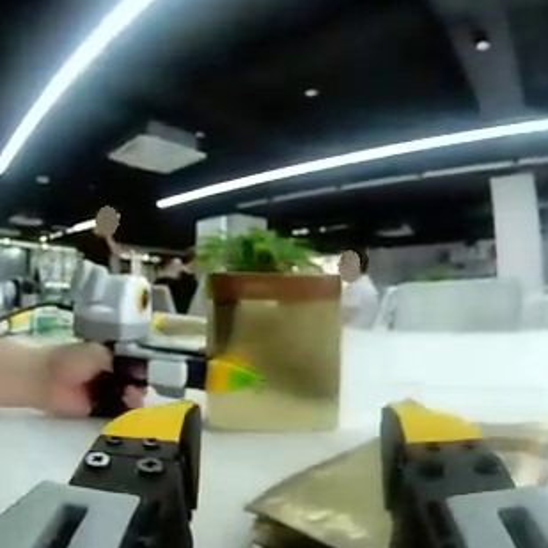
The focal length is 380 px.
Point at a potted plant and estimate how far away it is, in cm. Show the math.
Position in the image: (274, 304)
Edges: (208, 329), (339, 329)
Size in pixels = 339 - 208 = 131 px
Physical size ≈ 12.5 cm
Depth = focal length * physical size / size in pixels = 380 * 12.5 / 131 = 36.3 cm
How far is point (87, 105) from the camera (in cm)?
336.6
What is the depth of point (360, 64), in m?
3.033
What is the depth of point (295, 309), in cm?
34.9
